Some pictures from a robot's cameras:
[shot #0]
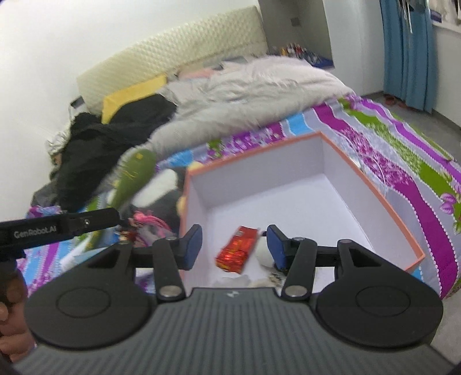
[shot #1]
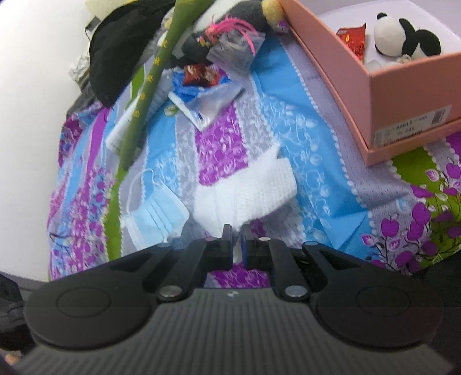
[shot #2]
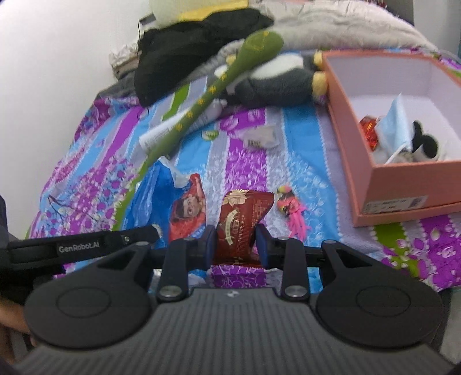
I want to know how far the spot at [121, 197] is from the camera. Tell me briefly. About 41.3cm.
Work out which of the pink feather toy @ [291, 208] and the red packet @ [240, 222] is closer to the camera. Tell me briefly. The red packet, by the look of it.
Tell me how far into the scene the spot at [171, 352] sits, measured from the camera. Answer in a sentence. It's 3.4cm away.
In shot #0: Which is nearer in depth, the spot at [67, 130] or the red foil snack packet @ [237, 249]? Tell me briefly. Closer: the red foil snack packet @ [237, 249]
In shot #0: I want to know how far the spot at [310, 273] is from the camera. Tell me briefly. Roughly 6.5cm.
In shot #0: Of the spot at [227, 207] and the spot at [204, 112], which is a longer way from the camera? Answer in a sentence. It would be the spot at [204, 112].
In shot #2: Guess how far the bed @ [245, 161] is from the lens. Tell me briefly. Roughly 39.8cm from the viewpoint.
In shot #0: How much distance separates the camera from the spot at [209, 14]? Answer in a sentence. I'd say 151.4cm.
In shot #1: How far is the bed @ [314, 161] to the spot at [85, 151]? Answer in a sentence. My estimate is 70.6cm.
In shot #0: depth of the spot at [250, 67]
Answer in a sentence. I'd say 113.5cm.
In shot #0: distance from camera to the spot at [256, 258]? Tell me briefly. 36.0cm or so.
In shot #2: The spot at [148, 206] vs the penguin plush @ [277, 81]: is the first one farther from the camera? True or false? false
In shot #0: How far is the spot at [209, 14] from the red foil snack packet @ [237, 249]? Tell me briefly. Close to 198.4cm.
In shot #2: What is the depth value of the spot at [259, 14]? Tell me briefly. 81.3cm from the camera.
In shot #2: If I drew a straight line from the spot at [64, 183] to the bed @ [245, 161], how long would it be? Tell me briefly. Just about 60.4cm.
